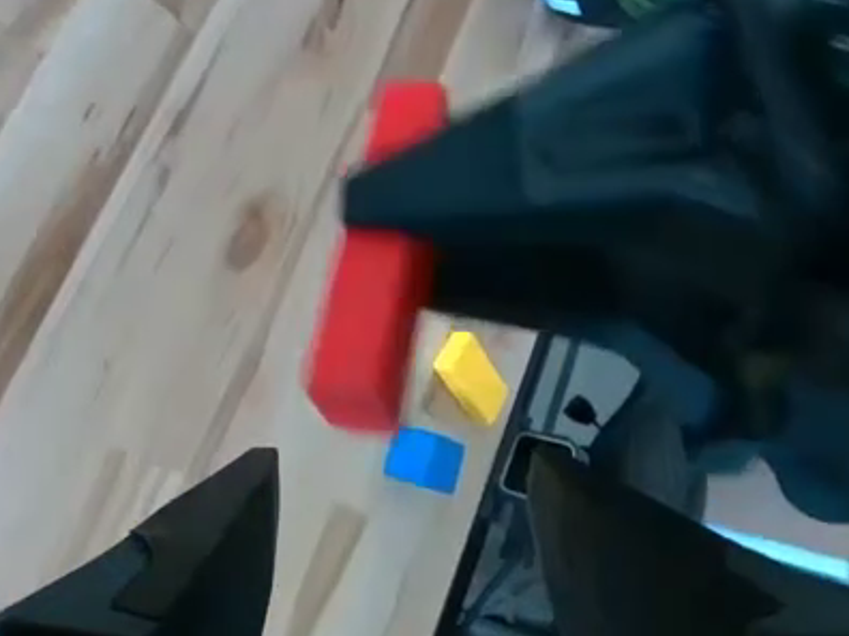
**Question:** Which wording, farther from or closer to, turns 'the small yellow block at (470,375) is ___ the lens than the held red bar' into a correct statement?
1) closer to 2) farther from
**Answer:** 2

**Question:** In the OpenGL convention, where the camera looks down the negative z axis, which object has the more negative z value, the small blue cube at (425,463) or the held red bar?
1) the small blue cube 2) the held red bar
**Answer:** 1

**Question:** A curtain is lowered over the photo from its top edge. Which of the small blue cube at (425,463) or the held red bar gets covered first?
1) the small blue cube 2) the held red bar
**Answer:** 2

